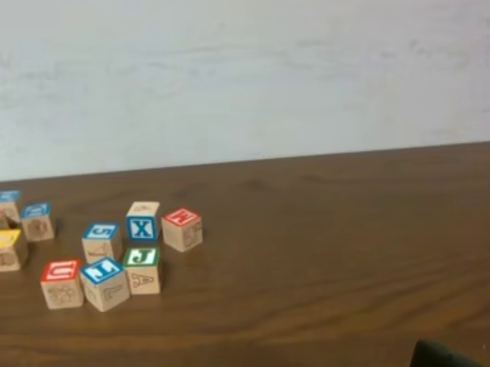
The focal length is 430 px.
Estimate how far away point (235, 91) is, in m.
0.57
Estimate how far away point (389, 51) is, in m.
0.55
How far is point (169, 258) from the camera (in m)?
0.42
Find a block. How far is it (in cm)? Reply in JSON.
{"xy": [103, 274], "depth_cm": 36.0}
